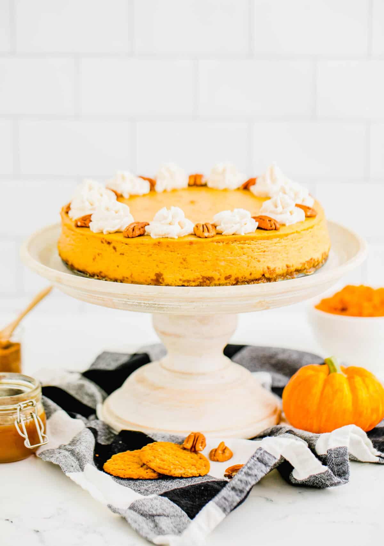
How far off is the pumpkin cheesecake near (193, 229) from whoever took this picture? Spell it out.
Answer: eight hundred sixty-seven millimetres
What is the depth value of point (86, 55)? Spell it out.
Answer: one thousand two hundred eighty-six millimetres
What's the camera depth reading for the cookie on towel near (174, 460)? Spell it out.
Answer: eight hundred forty-eight millimetres
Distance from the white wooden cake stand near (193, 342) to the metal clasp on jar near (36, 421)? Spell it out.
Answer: one hundred fifty-nine millimetres
